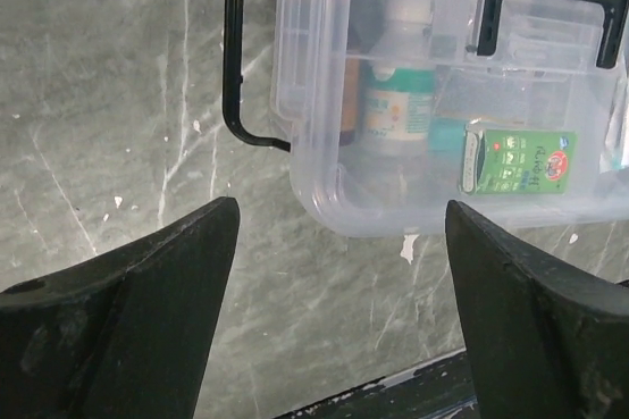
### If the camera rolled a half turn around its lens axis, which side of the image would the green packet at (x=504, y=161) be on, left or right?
left

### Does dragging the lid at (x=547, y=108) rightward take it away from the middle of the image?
yes

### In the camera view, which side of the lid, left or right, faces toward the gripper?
left

